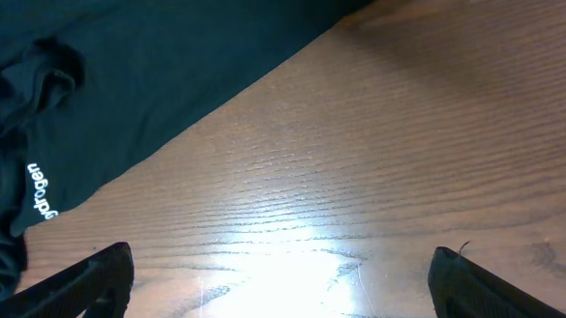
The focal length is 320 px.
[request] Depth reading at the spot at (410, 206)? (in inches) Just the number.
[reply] 9.6
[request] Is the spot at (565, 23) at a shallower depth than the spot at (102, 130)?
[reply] Yes.
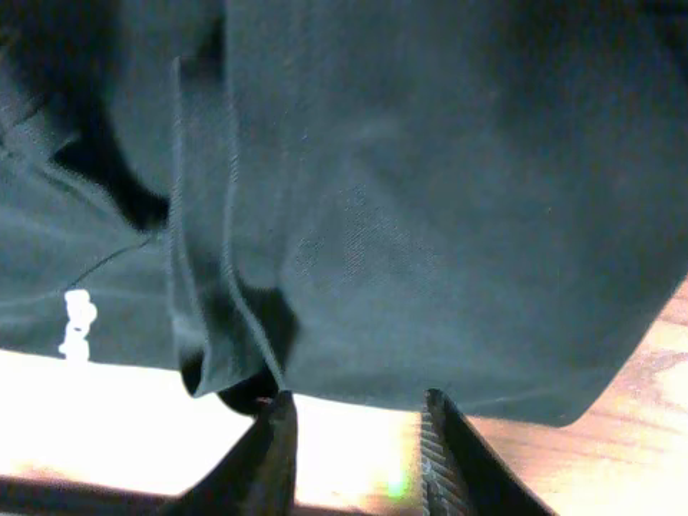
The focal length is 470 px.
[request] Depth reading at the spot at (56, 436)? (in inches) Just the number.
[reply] 10.9
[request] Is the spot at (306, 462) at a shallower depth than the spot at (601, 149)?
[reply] No.
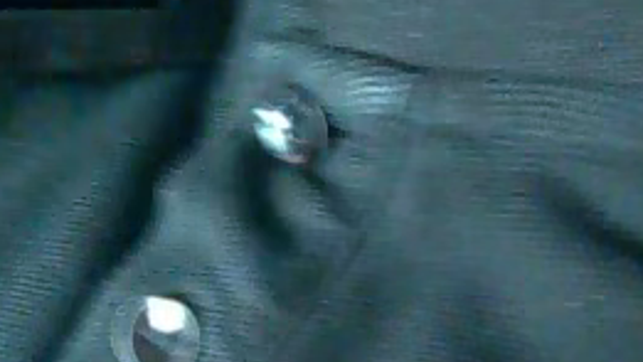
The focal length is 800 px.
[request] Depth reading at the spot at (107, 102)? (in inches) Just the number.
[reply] 5.5
